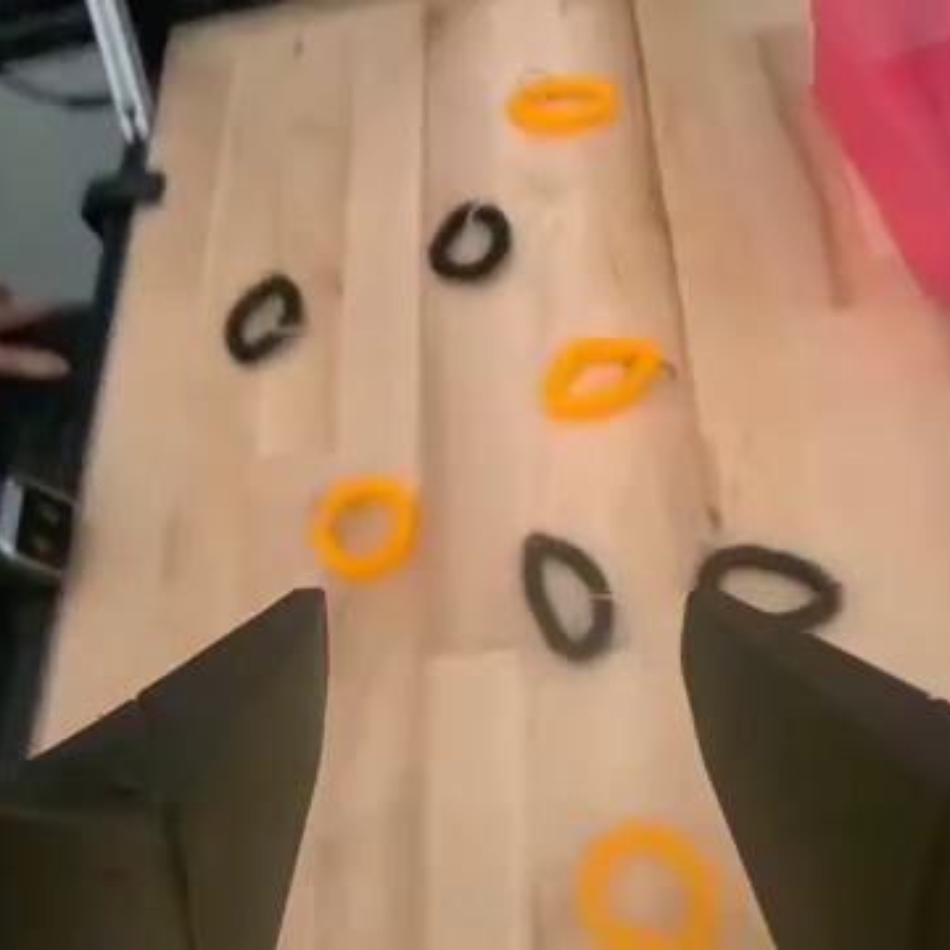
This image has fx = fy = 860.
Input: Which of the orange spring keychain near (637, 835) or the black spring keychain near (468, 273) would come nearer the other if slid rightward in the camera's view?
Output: The black spring keychain.
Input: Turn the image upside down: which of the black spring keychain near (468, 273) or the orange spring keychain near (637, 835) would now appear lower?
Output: The black spring keychain.
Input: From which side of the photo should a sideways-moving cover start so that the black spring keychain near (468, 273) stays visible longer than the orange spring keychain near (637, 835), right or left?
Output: Right.
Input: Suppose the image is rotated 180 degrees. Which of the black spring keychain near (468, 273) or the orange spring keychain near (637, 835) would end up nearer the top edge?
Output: The orange spring keychain.
